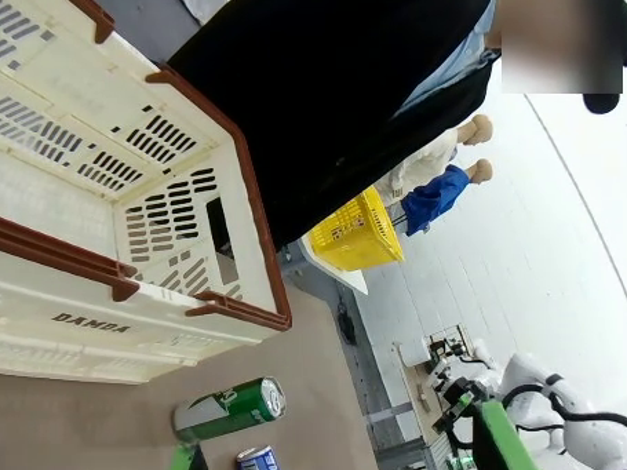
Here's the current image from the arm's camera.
The basket near <61, 188> has a depth from the camera of 53 centimeters.
A grasp on the green can near <251, 404> requires a jaw opening of about 5 centimeters.
